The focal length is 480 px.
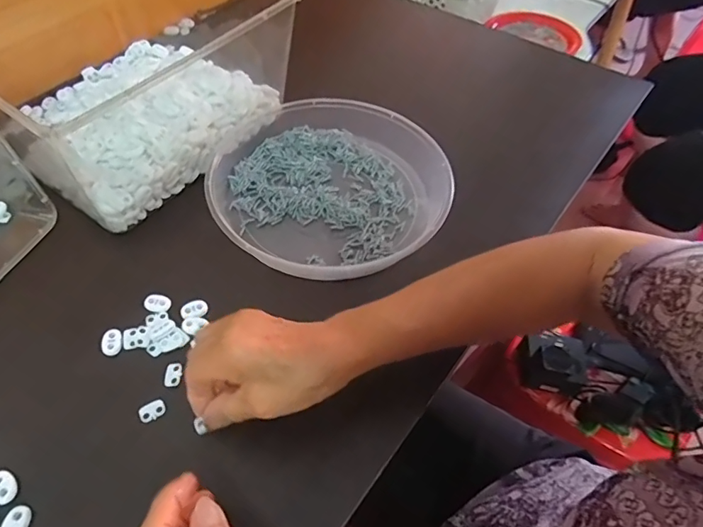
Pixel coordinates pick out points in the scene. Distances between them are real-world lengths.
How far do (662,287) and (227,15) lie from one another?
0.745 metres

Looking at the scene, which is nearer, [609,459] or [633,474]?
[633,474]

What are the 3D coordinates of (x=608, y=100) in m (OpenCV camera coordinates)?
(0.355, -0.228, 0.703)

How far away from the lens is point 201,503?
26.6cm

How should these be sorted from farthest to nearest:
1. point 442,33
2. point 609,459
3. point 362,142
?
point 442,33 → point 609,459 → point 362,142

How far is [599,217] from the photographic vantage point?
1.526 meters

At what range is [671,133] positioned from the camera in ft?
3.952

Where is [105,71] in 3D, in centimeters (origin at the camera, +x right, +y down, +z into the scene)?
(-32.1, -25.0, 59.2)

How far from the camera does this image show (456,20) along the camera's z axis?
2.477 ft

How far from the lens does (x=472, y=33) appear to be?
0.749 m

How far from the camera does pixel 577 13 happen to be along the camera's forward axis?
1.060 metres

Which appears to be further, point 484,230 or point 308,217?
point 484,230

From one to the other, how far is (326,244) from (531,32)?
0.745 metres

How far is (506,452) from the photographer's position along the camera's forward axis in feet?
1.672

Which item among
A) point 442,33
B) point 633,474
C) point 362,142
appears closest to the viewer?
point 633,474

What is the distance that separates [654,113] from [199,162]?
1.110 metres

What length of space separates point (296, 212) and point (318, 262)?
68mm

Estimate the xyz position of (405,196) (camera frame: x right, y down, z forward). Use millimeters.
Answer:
(54, -69, 500)

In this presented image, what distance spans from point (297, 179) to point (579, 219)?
4.076ft

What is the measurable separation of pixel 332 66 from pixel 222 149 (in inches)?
20.42

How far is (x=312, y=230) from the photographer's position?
1.543 feet

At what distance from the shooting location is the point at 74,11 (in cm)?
58.5

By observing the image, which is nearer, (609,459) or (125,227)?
(125,227)
